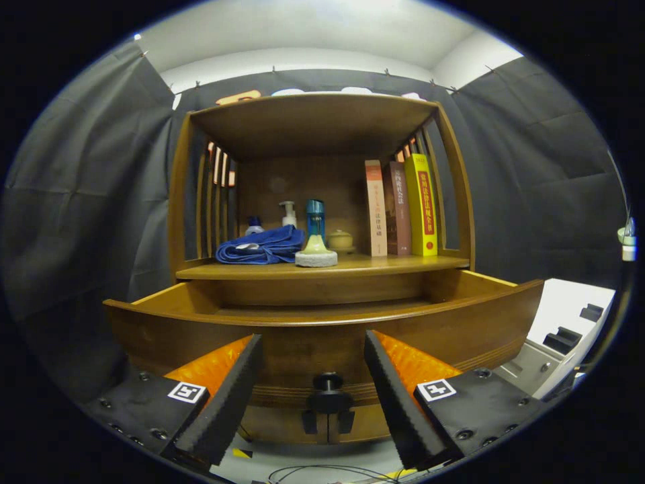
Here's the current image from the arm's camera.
Query: What's the depth of pixel column 484, row 284 in this frame? No need to be exact.
Result: ~278 millimetres
Query: What's the depth of the blue towel at pixel column 262, row 245 in this frame? No need to be exact.
Result: ~470 millimetres
Query: What's the depth of pixel column 155, row 186 in this frame? No need to be exact.
Result: ~912 millimetres
Query: What's the depth of pixel column 306, row 293 in this frame? No need to be exact.
Result: ~511 millimetres
Query: What's the depth of pixel column 158, row 128 in this frame? No need to be exact.
Result: ~926 millimetres
Query: What's the depth of pixel column 237, row 176 in this frame? No need to be exact.
Result: ~699 millimetres
Query: camera to pixel column 272, row 327 distance pls
No need to be exact.
Result: ~159 millimetres
Query: Is pixel column 281, row 345 more distant from the camera than 200 millimetres?
Result: No
